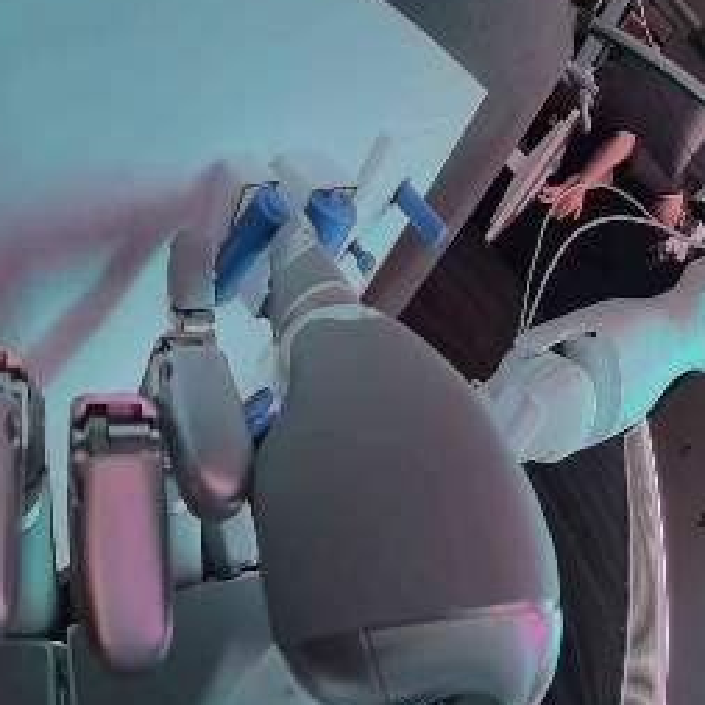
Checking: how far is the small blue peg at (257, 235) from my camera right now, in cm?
about 12.4 centimetres
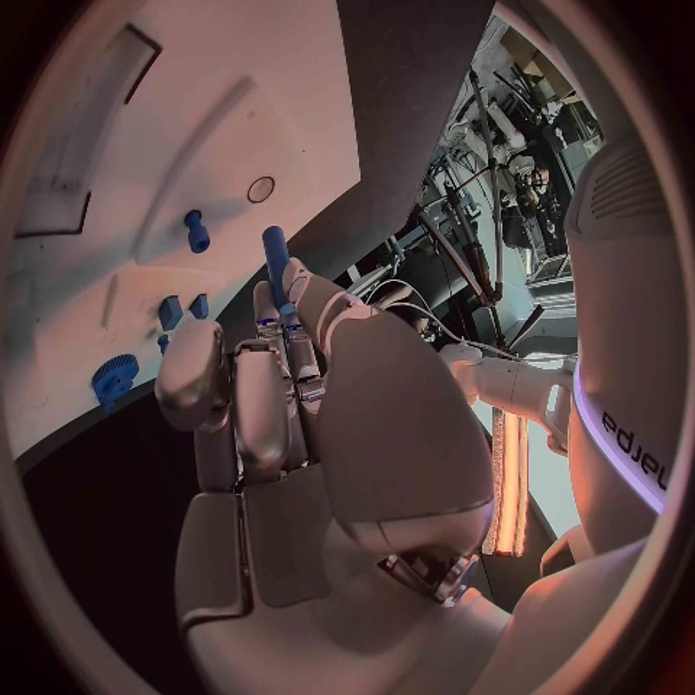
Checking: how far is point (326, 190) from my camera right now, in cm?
about 18.0 centimetres
